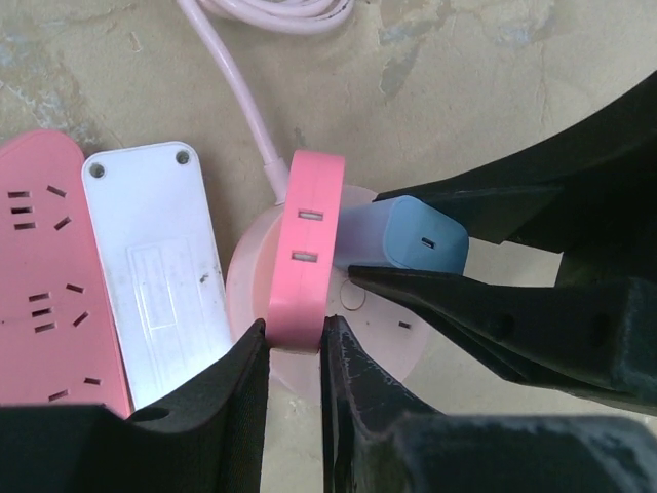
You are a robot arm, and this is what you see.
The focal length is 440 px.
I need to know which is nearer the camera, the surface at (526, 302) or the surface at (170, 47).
The surface at (526, 302)
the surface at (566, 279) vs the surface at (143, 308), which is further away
The surface at (143, 308)
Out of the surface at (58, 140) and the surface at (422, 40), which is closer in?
The surface at (58, 140)
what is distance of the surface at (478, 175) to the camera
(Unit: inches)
~6.0 in
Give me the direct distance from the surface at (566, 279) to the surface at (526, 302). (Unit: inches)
~2.5 in
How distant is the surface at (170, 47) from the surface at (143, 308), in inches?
~5.1 in
